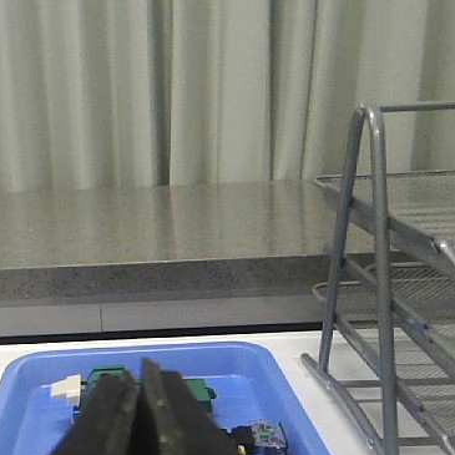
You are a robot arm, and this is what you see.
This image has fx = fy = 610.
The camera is 29 centimetres above the table.
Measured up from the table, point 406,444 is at 2 centimetres.
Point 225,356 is 2 centimetres above the table.
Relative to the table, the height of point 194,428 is 24 centimetres.
